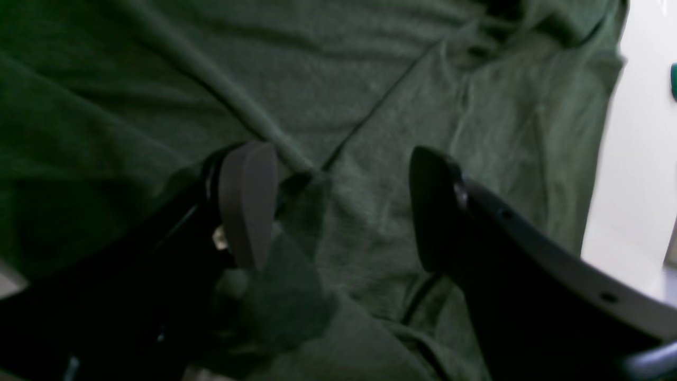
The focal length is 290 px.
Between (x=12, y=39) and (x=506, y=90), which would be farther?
(x=506, y=90)

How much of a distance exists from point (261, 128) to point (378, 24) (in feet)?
0.312

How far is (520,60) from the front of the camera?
0.225 m

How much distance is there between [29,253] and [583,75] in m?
0.397

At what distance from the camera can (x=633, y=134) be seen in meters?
0.303

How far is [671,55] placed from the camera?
0.320m

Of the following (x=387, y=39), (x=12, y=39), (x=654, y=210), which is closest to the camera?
(x=12, y=39)

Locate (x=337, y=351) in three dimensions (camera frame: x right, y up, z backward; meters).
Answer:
(-0.001, -0.091, -0.164)

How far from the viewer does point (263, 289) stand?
0.471 ft

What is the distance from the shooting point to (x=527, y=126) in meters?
0.235

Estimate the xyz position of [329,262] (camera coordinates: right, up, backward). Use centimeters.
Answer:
(-0.6, -4.4, -17.7)

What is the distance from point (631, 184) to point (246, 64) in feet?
1.325

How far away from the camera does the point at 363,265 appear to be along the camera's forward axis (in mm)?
187

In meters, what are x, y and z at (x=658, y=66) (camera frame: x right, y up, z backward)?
(0.351, 0.136, -0.311)

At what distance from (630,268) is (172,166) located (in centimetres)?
47.0

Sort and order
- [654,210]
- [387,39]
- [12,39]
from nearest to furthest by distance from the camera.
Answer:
1. [12,39]
2. [387,39]
3. [654,210]

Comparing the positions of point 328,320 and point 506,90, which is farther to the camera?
point 506,90

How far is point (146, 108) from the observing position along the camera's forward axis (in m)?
0.133

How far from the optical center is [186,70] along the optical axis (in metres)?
0.137

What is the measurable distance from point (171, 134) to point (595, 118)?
351mm

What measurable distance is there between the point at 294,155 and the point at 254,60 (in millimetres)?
53

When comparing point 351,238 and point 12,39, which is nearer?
point 12,39

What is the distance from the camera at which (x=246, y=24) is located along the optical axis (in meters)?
0.144
